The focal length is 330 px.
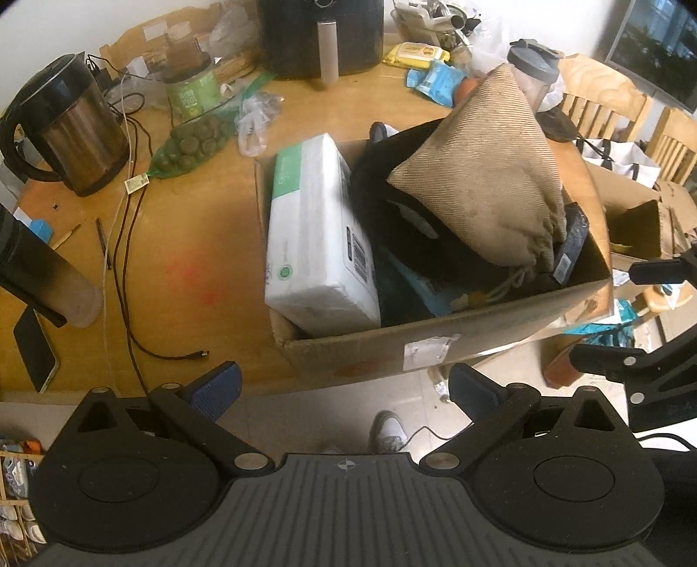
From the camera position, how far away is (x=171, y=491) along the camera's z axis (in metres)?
0.046

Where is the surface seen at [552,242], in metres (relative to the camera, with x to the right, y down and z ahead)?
(0.143, -0.033, 0.189)

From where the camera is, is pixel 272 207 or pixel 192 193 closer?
pixel 272 207

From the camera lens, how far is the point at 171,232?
0.410 meters

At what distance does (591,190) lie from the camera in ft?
1.501

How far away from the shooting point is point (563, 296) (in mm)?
198

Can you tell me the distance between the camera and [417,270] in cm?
23.7

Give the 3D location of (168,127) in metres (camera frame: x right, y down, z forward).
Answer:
(-0.352, -0.324, 0.514)

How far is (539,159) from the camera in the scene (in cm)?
15.6

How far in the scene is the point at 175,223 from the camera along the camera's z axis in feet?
1.365

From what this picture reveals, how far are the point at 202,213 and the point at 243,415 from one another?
2.617 feet

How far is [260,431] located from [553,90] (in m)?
1.217

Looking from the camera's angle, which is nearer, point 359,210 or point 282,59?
point 359,210

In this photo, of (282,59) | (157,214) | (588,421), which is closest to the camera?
(588,421)

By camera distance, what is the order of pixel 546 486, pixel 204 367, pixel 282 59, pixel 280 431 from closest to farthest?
pixel 546 486, pixel 204 367, pixel 282 59, pixel 280 431

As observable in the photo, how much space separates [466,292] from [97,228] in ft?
1.797

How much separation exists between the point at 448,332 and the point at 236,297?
26.0cm

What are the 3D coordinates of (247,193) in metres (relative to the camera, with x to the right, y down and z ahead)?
(-0.140, -0.138, 0.434)

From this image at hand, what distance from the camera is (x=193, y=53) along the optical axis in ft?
1.282

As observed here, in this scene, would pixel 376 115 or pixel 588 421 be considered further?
pixel 376 115

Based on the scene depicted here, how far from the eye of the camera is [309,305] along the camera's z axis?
7.06 inches

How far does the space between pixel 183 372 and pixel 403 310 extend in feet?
0.856

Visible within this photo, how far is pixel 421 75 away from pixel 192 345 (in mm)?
647
